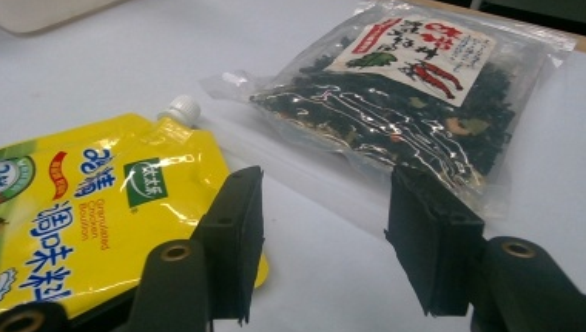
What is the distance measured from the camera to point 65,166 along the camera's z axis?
0.645 ft

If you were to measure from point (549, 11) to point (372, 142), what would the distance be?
5.443ft

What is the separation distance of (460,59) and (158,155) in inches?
8.52

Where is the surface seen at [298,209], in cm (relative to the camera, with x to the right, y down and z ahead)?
(0.3, 2.5, 19.1)

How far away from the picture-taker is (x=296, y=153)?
0.728 feet

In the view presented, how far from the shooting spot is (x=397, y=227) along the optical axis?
3.66 inches

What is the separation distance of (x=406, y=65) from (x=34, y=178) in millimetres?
238

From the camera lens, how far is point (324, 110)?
213 mm

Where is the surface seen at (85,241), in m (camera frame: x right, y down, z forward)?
(-0.097, 0.035, 0.157)

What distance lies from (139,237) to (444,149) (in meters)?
0.17

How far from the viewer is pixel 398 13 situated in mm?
313

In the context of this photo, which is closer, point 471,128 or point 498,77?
point 471,128

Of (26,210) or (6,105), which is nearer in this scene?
(26,210)

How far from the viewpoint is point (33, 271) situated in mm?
146

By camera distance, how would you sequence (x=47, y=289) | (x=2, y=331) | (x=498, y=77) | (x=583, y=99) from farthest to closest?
(x=583, y=99) → (x=498, y=77) → (x=47, y=289) → (x=2, y=331)

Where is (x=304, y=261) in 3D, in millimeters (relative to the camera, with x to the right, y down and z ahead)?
(6, 48, 169)

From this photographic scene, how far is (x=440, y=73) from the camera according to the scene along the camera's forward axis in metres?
0.23

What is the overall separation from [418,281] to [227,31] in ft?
1.07

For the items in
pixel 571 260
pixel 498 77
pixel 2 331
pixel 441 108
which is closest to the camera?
pixel 2 331

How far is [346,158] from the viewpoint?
21.8cm

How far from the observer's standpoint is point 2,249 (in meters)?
0.16

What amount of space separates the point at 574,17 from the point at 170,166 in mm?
1762

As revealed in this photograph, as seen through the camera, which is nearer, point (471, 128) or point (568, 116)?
point (471, 128)
